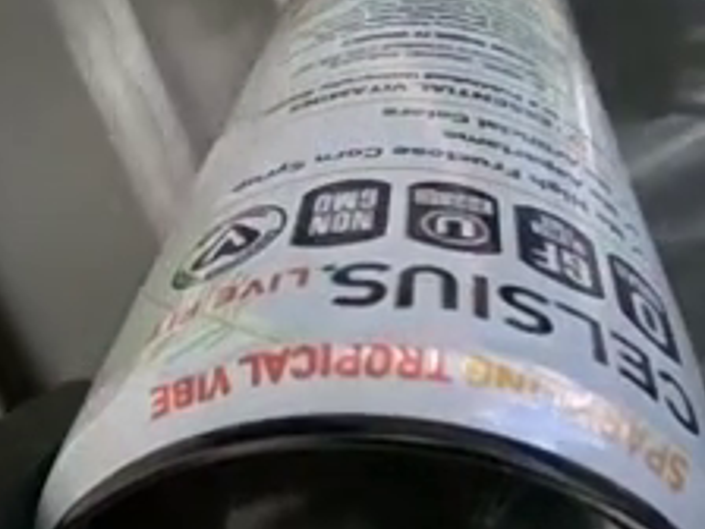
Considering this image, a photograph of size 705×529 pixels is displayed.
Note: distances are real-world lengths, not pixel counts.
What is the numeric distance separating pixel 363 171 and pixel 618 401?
30 mm

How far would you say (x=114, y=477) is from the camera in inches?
2.61

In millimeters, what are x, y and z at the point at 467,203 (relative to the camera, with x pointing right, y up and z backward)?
(9, 5, -85)

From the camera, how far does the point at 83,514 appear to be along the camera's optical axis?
0.067m

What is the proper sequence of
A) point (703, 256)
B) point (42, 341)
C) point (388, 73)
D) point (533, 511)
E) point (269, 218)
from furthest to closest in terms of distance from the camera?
point (42, 341), point (703, 256), point (388, 73), point (269, 218), point (533, 511)

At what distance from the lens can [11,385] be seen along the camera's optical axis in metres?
0.327

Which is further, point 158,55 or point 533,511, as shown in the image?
point 158,55

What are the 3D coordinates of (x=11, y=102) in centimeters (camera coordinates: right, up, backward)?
(-10.6, 5.0, -30.7)

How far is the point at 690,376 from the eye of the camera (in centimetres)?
8.6

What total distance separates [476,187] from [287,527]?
0.115 ft

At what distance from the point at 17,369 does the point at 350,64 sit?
0.823 ft

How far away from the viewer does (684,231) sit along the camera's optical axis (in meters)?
0.281

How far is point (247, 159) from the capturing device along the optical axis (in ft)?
0.331

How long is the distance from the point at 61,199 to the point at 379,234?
0.825 ft

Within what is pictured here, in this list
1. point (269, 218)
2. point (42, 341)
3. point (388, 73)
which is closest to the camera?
point (269, 218)

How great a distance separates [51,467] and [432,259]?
34 millimetres

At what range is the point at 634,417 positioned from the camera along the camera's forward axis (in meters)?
0.071

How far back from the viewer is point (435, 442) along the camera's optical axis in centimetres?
6.3

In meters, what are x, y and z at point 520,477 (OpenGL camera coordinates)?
(0.010, -0.013, -0.063)

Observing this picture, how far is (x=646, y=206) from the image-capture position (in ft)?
0.920

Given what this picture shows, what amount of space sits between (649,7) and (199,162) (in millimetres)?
131

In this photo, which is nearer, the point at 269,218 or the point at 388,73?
the point at 269,218
